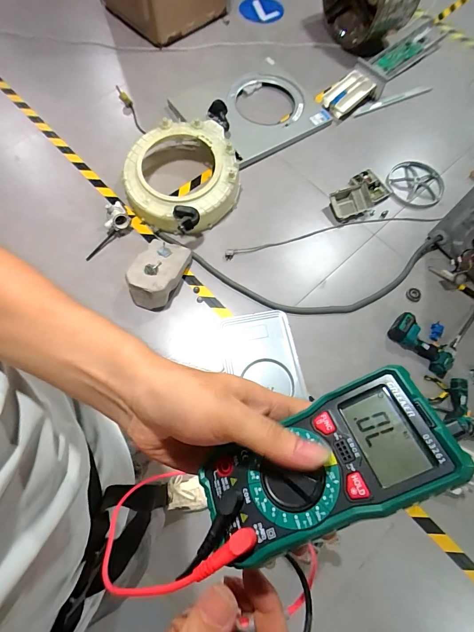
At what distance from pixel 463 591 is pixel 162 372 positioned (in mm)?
1453

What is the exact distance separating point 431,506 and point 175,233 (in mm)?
1486

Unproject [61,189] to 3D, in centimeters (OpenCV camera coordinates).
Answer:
(-87.4, -62.9, 165.2)

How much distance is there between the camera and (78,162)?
1656 mm

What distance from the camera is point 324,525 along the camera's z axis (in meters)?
0.167

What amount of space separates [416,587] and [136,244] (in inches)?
64.06

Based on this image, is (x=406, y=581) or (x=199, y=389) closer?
(x=199, y=389)

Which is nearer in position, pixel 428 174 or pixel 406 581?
pixel 406 581

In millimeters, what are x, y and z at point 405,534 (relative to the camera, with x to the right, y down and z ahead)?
(569, 735, 1117)

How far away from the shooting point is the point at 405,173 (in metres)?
1.608

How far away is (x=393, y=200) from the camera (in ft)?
5.114

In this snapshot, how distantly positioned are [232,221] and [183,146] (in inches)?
18.61

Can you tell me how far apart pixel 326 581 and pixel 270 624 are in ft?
3.924

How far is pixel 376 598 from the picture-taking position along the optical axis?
3.505ft

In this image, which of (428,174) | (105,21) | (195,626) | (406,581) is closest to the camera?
(195,626)

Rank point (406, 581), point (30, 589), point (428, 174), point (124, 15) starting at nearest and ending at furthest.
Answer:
1. point (30, 589)
2. point (406, 581)
3. point (428, 174)
4. point (124, 15)

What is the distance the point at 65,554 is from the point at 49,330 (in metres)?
0.199

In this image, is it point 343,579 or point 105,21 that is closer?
point 343,579

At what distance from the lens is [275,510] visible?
17.7 centimetres

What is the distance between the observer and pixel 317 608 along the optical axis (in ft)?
3.547

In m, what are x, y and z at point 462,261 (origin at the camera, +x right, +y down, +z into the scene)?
(0.914, -0.221, 1.346)

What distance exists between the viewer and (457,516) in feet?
3.789

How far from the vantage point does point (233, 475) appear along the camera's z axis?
0.194m
